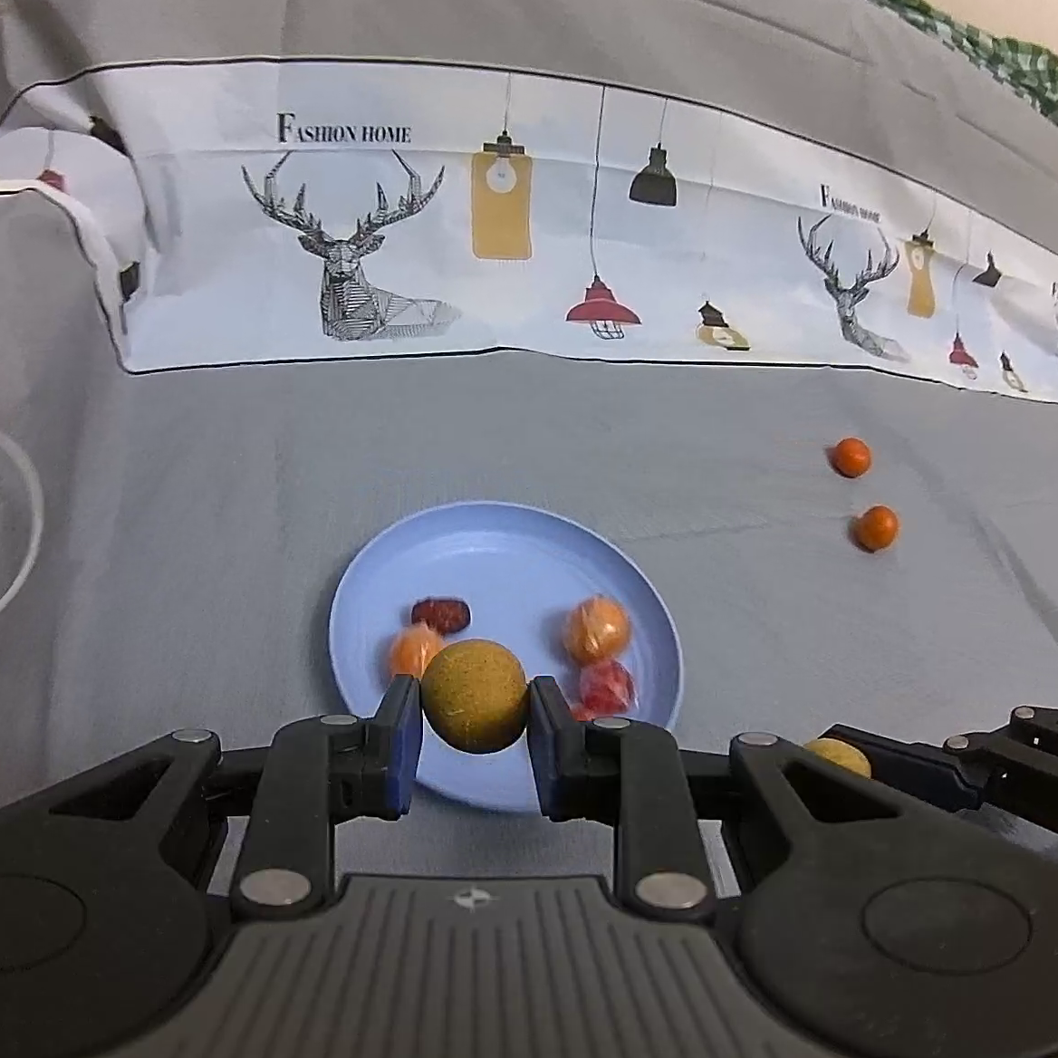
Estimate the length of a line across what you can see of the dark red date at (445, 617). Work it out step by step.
Real size ≈ 3.4 cm
Opposite edges: (410, 617), (471, 617)
Size in pixels = 471 - 410 = 61 px
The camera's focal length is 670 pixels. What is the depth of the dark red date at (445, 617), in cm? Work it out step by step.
Distance = focal length · real size / size in pixels = 670 · 3.4 / 61 = 37.3 cm
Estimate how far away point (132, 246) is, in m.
0.47
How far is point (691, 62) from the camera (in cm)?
55.4
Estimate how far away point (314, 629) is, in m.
0.37
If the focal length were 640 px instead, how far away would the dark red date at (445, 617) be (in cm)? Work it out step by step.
Distance = focal length · real size / size in pixels = 640 · 3.4 / 61 = 35.7 cm
